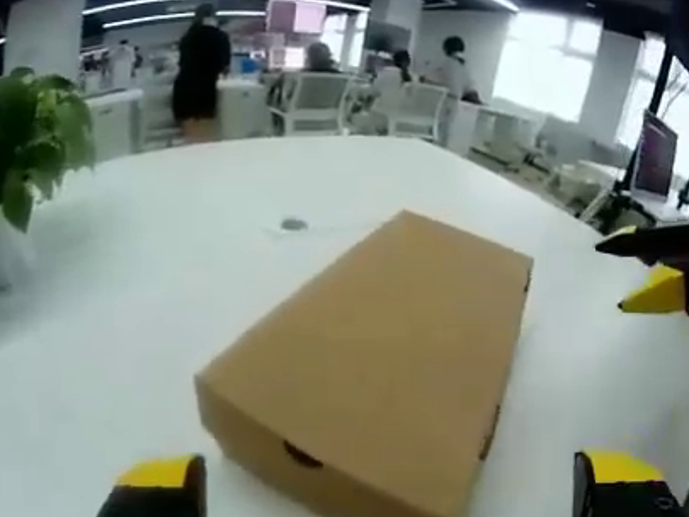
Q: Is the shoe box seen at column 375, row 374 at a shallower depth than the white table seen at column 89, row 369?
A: Yes.
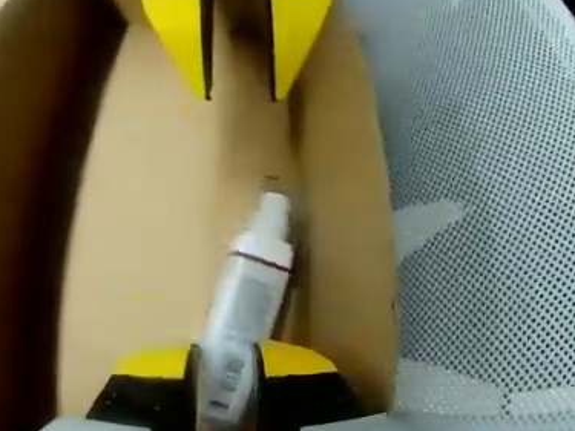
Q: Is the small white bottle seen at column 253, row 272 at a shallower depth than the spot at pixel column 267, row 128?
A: Yes.
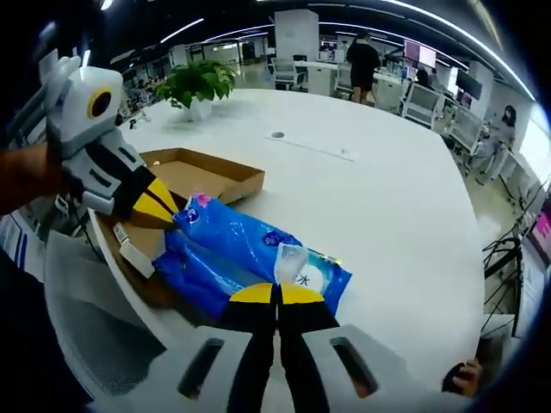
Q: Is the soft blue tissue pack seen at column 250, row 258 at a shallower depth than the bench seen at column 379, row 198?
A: Yes.
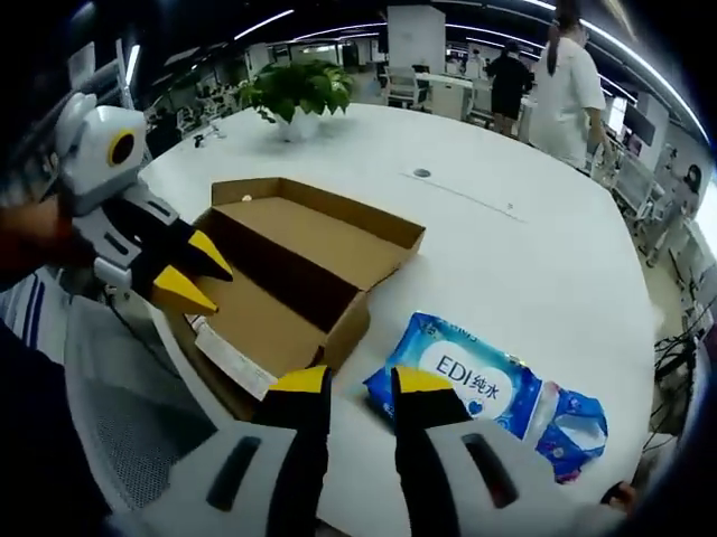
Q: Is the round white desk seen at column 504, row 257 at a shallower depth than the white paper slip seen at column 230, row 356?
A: No.
